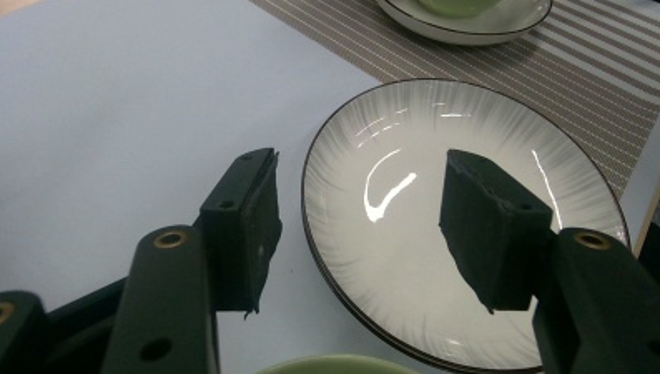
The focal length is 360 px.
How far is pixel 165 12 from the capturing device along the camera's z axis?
1.091 ft

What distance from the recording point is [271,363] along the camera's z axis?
0.19 meters

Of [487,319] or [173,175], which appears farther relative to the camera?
[173,175]

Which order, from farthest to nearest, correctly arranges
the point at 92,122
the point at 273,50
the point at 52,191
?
1. the point at 273,50
2. the point at 92,122
3. the point at 52,191

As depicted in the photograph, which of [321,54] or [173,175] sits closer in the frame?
[173,175]

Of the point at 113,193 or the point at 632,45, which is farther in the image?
the point at 632,45

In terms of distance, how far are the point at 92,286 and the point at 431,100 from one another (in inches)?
9.36

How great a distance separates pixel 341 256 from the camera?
0.20 m

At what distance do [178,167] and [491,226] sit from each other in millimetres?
217

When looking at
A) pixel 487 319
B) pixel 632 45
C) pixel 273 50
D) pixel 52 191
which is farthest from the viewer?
pixel 632 45

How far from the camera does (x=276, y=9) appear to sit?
345 mm

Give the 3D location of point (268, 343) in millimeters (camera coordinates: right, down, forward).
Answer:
(-32, 82, 191)

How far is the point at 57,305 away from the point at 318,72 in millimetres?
236

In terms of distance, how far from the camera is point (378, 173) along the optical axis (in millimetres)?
236

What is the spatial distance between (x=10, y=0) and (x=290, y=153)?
1.081ft

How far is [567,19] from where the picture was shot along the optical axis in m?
0.36

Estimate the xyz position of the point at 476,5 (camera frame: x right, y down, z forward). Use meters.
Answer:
(0.133, -0.164, 0.320)

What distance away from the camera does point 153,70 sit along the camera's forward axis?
0.959 ft

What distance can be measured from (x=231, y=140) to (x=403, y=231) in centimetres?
13.6

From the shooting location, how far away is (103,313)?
69 mm

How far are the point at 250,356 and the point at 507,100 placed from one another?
22.6cm

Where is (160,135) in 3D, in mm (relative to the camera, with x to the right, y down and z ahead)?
(-121, -37, 258)

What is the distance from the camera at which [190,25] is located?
324 millimetres
